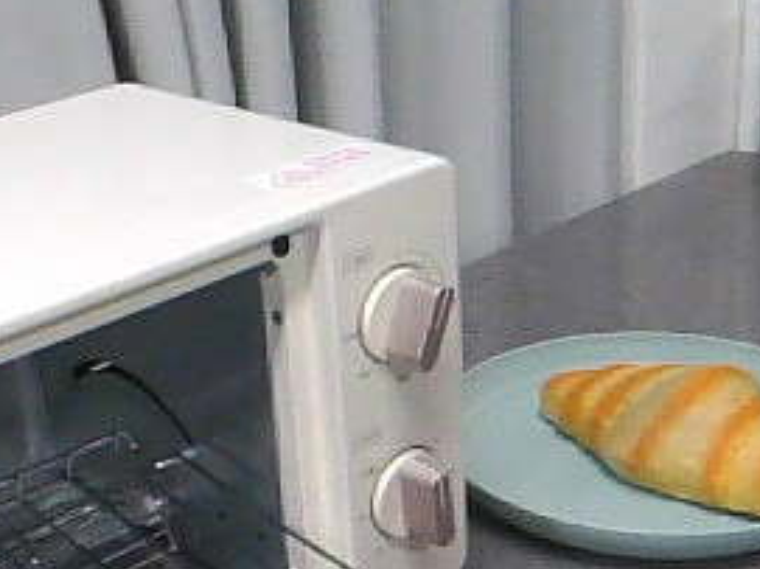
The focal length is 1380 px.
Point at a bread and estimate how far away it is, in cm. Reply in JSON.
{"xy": [691, 430], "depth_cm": 62.4}
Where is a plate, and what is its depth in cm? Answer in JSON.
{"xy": [531, 472], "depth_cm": 67.0}
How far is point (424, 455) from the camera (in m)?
0.52
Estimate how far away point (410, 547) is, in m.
0.53
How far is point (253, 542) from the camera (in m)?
0.54
